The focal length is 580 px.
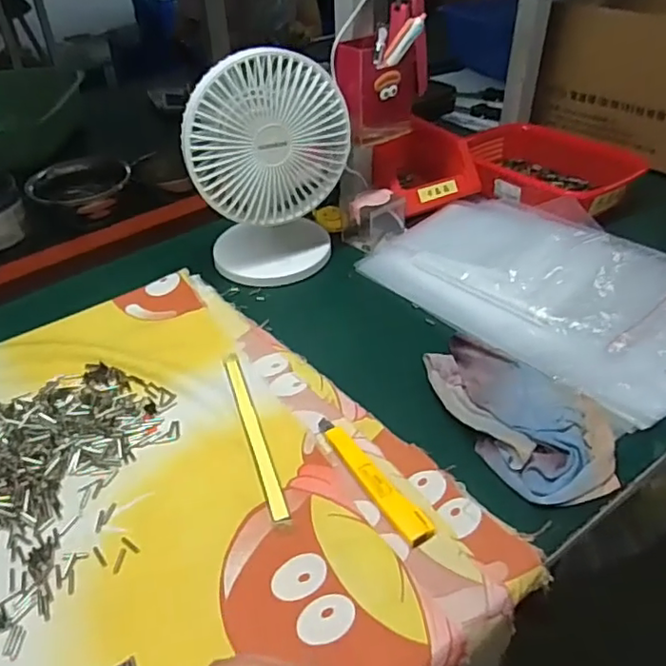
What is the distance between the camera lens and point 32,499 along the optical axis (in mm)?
434

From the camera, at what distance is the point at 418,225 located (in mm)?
694

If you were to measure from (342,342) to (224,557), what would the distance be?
0.359m

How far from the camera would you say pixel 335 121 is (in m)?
0.580

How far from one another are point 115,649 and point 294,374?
25.2 cm

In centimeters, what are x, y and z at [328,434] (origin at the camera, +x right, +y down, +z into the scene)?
(-0.4, 8.1, 46.6)

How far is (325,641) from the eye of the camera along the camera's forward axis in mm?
351

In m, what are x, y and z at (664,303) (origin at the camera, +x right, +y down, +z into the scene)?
(0.311, -0.028, 0.555)

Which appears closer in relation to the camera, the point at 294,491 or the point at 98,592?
the point at 98,592

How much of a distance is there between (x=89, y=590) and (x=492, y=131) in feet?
2.427

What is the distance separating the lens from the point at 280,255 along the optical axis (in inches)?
26.26

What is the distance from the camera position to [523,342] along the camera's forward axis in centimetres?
55.3

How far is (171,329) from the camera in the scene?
0.590 meters

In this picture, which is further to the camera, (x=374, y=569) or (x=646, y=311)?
(x=646, y=311)

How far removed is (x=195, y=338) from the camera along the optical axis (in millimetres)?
577

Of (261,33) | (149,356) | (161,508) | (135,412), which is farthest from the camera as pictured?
(261,33)

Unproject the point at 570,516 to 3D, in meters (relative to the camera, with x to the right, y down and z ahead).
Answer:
(0.164, 0.127, 0.409)

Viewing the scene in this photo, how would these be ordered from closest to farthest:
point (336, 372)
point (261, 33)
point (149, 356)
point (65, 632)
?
1. point (65, 632)
2. point (149, 356)
3. point (336, 372)
4. point (261, 33)

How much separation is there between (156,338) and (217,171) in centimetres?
17.5

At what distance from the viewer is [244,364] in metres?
0.540

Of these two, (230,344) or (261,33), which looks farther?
(261,33)

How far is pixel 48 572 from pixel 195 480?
113 millimetres

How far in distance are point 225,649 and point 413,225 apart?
49.8 cm
